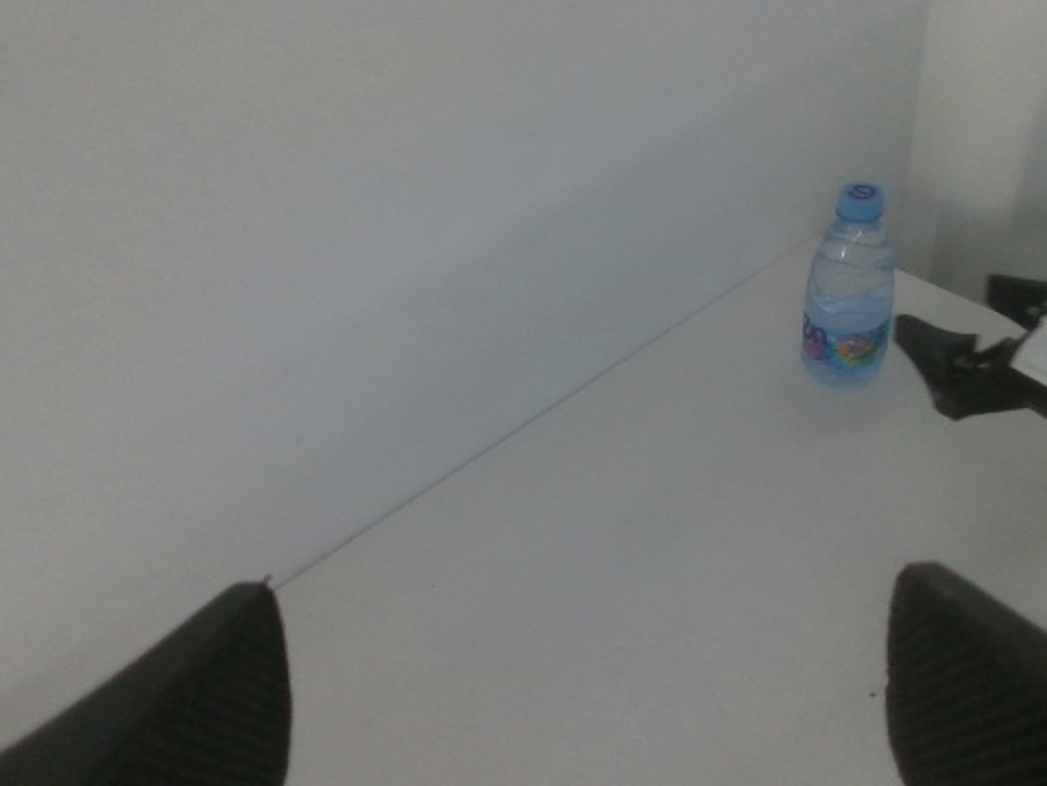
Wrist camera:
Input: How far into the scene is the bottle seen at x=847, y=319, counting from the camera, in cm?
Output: I'd estimate 74.7 cm.
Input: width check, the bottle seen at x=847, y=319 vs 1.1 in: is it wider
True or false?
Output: true
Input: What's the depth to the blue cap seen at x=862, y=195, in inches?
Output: Roughly 27.5 in.
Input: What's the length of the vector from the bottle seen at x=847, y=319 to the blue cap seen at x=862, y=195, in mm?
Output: That's roughly 97 mm.
